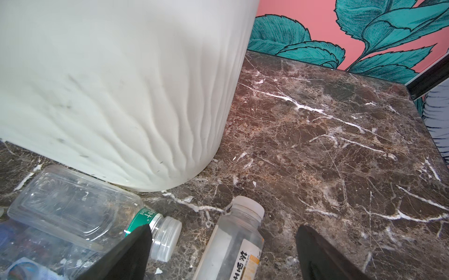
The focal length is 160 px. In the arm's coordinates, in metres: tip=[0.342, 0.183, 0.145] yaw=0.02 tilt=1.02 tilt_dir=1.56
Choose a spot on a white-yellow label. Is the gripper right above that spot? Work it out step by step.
White-yellow label: at (247, 261)
Where the gripper would land: (216, 239)
Gap right in the image ~ 0.030 m
Gap up in the image ~ -0.018 m
Image right, in the arm's axes = (cos(yaw), sin(yaw)) = (cos(0.02), sin(0.02)) = (1.000, 0.020)
Image up, in the arm's axes = (-sin(yaw), cos(yaw)) = (-0.020, 1.000)
Move = gap right * image right + gap up * image up = 0.030 * (1.000, 0.020) + (-0.018) * (-0.020, 1.000) = (0.030, -0.017) m
Goal = tip + move = (0.342, 0.183) + (0.030, -0.017) = (0.372, 0.166) m
Length of the move = sqrt(0.030**2 + (-0.017)**2) = 0.034 m
Lined up (within 0.02 m)? 0.034 >= 0.02, so no
